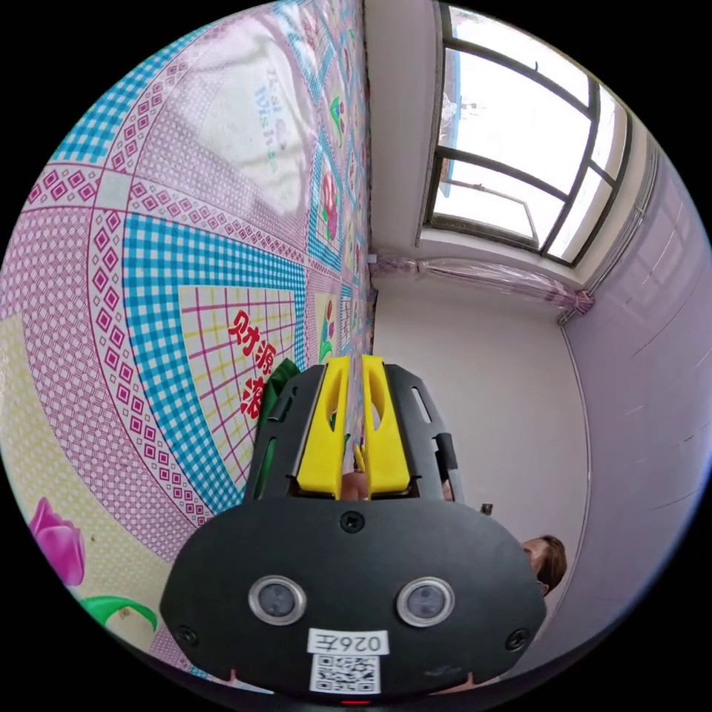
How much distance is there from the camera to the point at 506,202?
1062 millimetres

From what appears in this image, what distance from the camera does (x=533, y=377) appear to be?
56.95 inches

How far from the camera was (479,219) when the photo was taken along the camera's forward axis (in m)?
1.24

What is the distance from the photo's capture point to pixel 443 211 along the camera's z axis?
1265 millimetres

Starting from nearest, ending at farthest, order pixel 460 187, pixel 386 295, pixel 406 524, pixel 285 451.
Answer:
pixel 406 524 → pixel 285 451 → pixel 460 187 → pixel 386 295

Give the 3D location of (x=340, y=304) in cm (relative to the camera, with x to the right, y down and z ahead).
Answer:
(-5.1, -16.0, 56.6)

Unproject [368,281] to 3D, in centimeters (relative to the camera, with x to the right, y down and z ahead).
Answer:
(7.9, -60.4, 149.6)

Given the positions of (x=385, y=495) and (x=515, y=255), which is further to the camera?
(x=515, y=255)

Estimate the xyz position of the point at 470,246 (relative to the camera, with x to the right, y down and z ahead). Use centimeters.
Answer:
(81.1, -83.5, 125.0)

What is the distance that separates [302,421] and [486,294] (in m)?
1.99

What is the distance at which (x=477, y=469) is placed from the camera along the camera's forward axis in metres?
1.26

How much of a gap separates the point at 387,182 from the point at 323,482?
4.801 feet

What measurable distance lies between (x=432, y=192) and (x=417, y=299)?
88.5 centimetres

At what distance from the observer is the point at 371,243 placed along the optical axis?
1381 millimetres

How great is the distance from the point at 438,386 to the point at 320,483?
1.56m

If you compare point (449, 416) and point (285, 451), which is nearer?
point (285, 451)

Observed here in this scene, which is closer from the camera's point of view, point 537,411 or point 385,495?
point 385,495

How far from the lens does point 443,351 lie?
1573 mm

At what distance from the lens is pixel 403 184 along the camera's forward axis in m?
0.98

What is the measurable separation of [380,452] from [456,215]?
71.58 inches

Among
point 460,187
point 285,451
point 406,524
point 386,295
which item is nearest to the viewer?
point 406,524

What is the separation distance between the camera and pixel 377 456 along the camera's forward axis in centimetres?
7.0

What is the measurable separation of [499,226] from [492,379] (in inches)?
48.90
